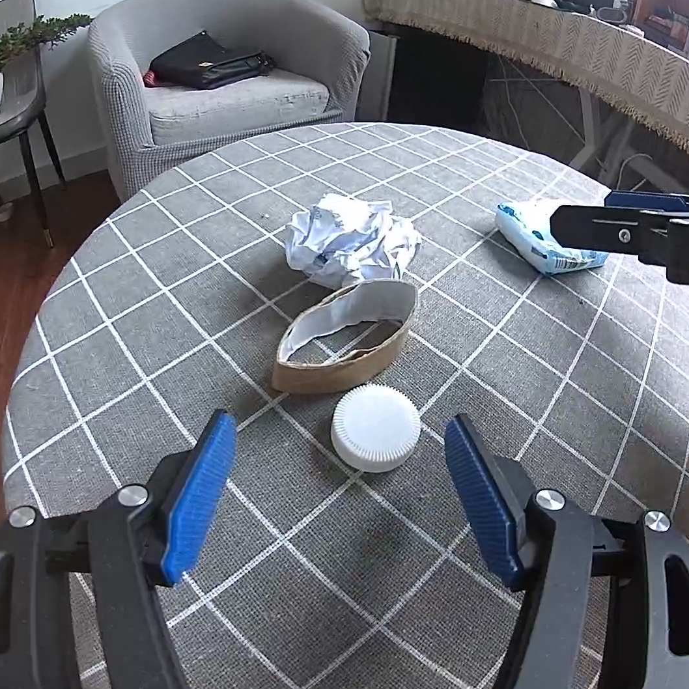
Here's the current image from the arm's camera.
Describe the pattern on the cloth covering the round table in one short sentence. The cloth is grey with a grid of white lines.
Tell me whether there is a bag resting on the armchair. Yes, a black bag is resting on the armchair.
Edge to edge, how wide is the white lid @ x=375, y=428 (millimetres)? No need to be exact. 31
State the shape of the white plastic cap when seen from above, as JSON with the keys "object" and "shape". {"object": "white plastic cap", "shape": "round"}
